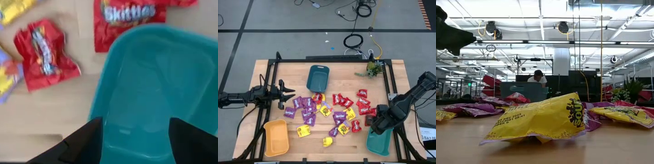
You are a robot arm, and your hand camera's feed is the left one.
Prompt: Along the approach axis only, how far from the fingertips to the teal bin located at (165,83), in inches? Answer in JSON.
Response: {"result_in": 5.3}

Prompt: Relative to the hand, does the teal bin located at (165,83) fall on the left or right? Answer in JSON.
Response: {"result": "right"}

